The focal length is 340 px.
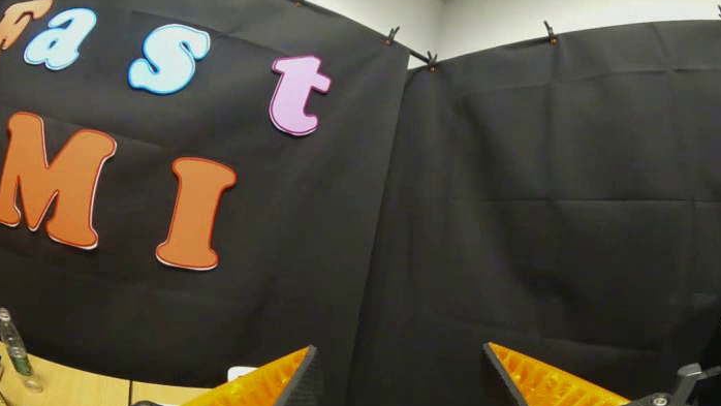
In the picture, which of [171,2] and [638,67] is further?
[171,2]

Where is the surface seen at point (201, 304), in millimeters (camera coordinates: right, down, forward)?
(-436, 305, 789)

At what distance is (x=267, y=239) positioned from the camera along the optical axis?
34.94 inches

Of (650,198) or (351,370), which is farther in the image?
(351,370)

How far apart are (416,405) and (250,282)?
2.120ft

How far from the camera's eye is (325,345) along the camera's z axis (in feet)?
3.217

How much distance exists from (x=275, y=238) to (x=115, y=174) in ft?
1.577

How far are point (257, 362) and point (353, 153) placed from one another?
2.605ft

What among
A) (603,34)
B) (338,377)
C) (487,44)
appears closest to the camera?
(603,34)

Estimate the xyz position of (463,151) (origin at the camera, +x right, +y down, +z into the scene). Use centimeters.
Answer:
(30.7, -17.8, 95.1)

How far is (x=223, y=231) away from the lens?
82.1 centimetres

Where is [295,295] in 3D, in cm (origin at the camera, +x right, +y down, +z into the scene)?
(-19.6, 31.0, 93.7)

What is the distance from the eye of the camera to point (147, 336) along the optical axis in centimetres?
68.6

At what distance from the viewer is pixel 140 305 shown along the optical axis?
687 millimetres

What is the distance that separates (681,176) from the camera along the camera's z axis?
445 mm

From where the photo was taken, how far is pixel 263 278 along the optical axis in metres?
0.886

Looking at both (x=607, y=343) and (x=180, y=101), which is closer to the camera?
(x=607, y=343)

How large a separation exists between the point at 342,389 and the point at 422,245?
660mm

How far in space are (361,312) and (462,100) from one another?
86.2 centimetres

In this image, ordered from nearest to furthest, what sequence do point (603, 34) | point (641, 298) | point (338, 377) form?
1. point (641, 298)
2. point (603, 34)
3. point (338, 377)

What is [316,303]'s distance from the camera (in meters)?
0.972

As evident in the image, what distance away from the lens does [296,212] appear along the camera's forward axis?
92.9cm

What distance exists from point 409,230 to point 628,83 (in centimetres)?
79.2
